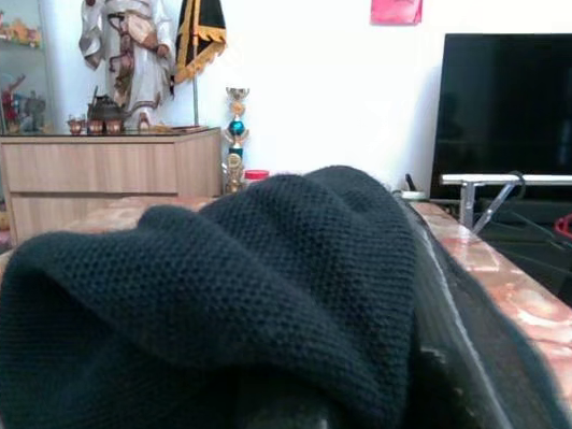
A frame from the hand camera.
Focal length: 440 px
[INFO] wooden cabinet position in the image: (105,177)
